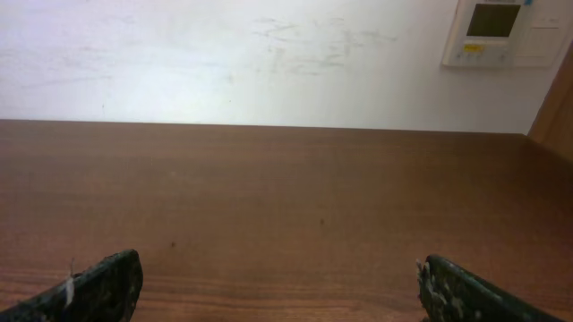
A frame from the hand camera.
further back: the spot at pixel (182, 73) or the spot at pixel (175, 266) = the spot at pixel (182, 73)
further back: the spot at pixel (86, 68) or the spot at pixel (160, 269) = the spot at pixel (86, 68)
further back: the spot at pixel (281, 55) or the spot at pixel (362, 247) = the spot at pixel (281, 55)
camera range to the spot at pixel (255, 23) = 0.530 metres
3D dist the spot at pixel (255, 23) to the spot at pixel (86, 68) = 0.344 metres
